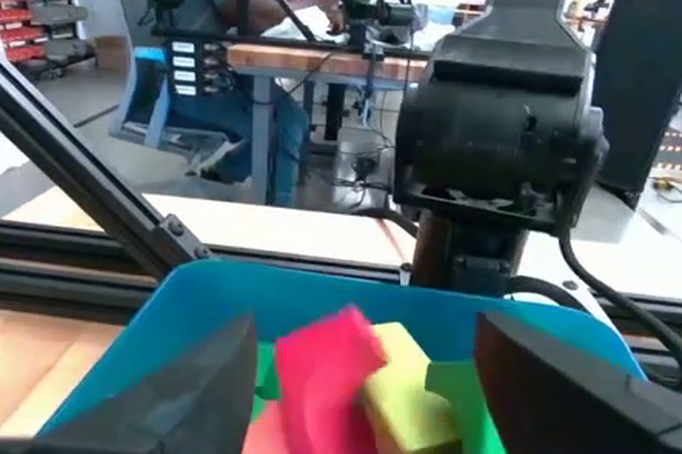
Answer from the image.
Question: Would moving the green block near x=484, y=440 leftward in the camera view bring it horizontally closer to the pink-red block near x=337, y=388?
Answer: yes

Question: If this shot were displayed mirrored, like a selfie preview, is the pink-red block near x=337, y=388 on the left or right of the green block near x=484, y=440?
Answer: right

